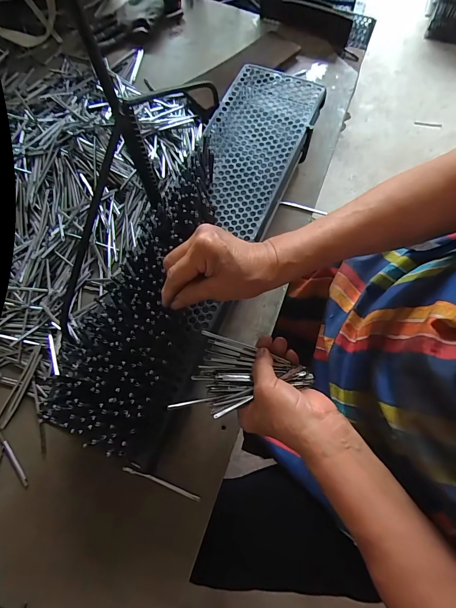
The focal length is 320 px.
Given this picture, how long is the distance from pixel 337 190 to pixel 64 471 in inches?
44.17

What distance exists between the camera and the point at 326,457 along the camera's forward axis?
276 mm

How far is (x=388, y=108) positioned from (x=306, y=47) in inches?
32.37

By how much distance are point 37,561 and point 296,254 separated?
1.536 feet

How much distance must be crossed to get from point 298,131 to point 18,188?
1.510 ft

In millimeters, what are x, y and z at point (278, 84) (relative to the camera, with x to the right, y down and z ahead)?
(81, -355, 524)

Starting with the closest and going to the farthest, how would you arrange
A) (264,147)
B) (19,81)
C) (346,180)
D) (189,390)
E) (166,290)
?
1. (166,290)
2. (189,390)
3. (264,147)
4. (19,81)
5. (346,180)

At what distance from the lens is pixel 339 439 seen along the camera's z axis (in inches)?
11.30

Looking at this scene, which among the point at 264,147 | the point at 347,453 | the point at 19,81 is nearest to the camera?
the point at 347,453

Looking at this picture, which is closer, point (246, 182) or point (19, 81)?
point (246, 182)

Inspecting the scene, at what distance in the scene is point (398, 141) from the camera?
1.216m

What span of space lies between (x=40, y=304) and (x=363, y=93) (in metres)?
1.441

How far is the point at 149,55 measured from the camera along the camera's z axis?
65.1 centimetres

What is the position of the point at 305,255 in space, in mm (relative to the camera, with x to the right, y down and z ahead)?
(75, -47, 315)

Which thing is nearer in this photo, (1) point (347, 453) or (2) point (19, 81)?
(1) point (347, 453)

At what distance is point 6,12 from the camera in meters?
0.641

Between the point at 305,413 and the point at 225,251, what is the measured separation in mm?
164

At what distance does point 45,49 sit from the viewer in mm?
674

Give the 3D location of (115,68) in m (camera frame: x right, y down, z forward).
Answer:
(-0.224, -0.471, 0.647)

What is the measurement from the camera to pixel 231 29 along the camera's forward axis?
2.173ft

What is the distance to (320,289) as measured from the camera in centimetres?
51.4

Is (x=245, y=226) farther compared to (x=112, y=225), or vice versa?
(x=112, y=225)

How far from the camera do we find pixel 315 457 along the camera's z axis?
0.921 feet
